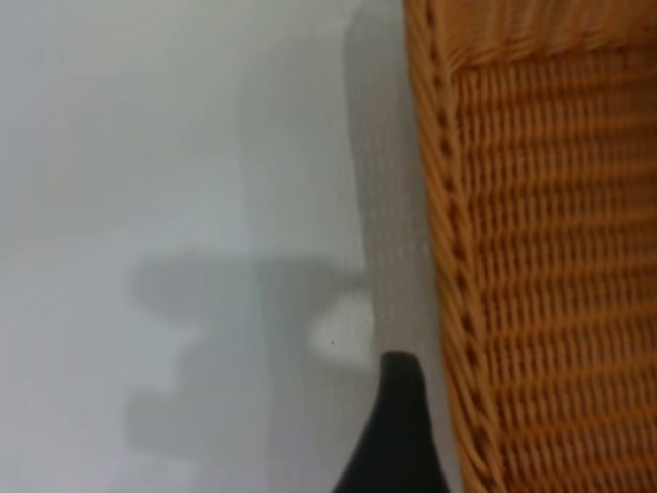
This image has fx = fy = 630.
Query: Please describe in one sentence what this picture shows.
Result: A brown woven basket rests on a pale, smooth surface marked by soft shadows, with a dark gripper finger visible at the bottom edge.
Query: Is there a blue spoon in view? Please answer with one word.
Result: No
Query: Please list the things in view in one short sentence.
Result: A woven basket, a pale surface with shadows and a dark gripper finger are in view.
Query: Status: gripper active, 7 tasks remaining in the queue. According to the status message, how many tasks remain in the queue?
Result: 7 tasks
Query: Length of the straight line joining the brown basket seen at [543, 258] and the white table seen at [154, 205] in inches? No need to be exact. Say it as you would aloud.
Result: Eight inches
